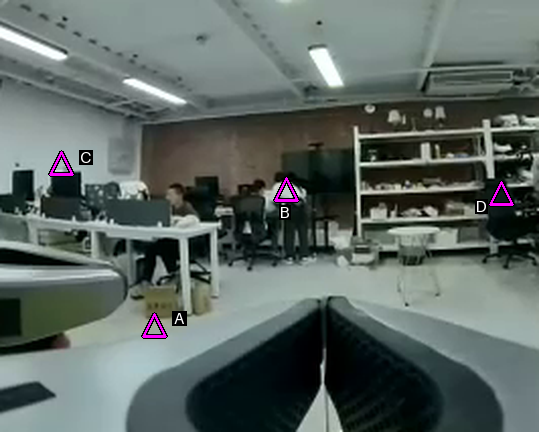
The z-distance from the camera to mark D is 3.33 meters.
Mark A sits 2.49 meters from the camera.
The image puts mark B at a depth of 3.98 meters.
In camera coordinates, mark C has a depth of 4.58 meters.
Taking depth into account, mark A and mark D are 4.17 meters apart.
